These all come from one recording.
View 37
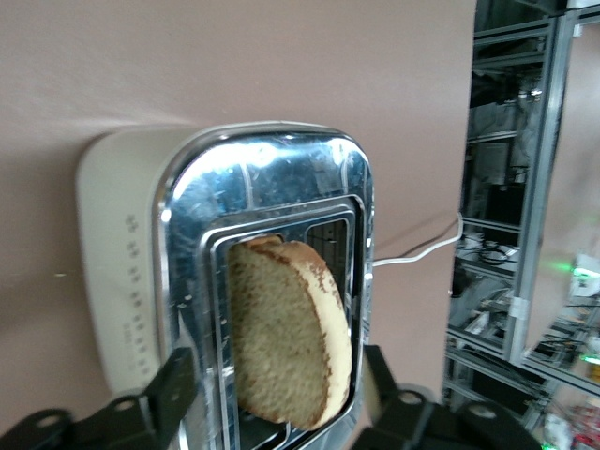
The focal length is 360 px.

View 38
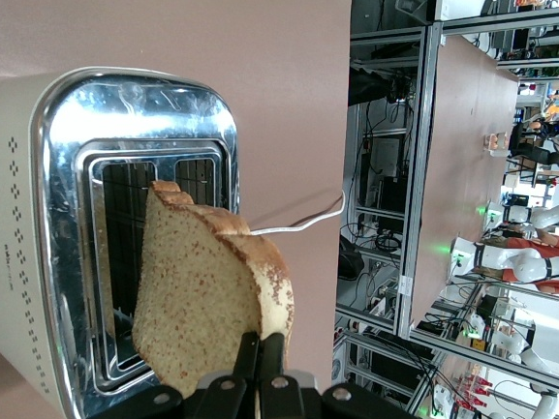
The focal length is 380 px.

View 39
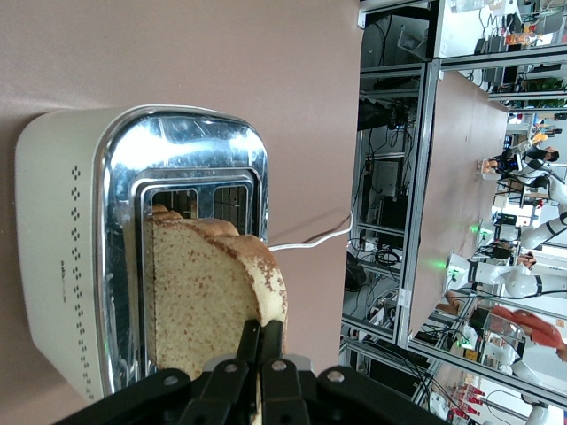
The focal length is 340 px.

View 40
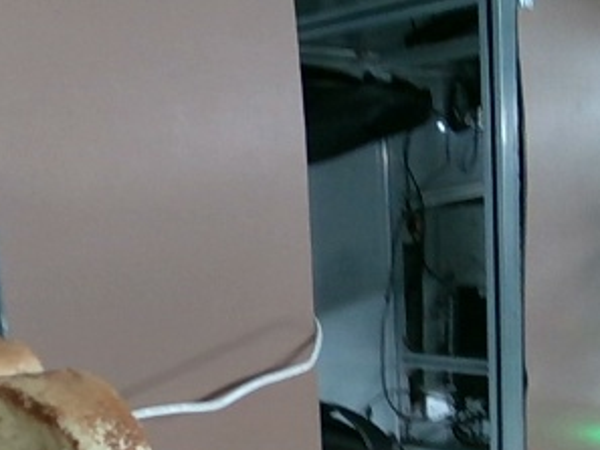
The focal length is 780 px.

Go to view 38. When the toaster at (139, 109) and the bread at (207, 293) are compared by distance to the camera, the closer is the bread.
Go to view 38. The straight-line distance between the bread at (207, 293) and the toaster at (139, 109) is 124 millimeters.
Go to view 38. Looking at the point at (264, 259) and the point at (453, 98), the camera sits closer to the point at (264, 259).
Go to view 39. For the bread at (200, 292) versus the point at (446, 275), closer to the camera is the bread at (200, 292).
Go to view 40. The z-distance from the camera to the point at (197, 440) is 700 millimeters.
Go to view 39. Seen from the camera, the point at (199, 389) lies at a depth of 112 millimeters.
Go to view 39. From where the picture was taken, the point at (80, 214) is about 211 millimeters away.
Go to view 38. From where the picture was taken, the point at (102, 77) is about 210 millimeters away.
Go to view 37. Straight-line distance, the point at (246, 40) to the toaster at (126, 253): 259 millimeters.
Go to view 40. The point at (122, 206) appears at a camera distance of 636 millimeters.
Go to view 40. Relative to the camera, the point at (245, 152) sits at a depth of 767 millimeters.
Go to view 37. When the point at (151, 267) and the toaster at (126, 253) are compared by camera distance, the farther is the toaster at (126, 253).
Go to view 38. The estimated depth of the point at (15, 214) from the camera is 219 millimeters.
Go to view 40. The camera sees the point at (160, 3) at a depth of 679 millimeters.
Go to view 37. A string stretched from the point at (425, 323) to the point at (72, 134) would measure 673 millimeters.
